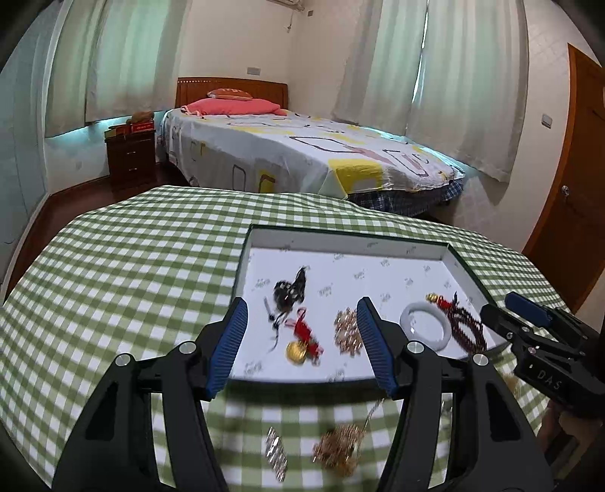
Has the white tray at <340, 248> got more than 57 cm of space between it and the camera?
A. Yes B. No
B. No
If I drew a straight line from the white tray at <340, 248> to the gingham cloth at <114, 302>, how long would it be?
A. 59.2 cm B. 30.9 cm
B. 30.9 cm
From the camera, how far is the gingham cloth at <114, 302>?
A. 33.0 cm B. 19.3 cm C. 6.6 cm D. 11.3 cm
B. 19.3 cm
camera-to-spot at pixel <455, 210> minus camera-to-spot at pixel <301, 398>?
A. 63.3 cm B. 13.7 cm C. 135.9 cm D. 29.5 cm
C. 135.9 cm
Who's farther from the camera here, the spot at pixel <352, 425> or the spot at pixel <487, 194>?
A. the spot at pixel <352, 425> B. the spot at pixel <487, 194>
B. the spot at pixel <487, 194>
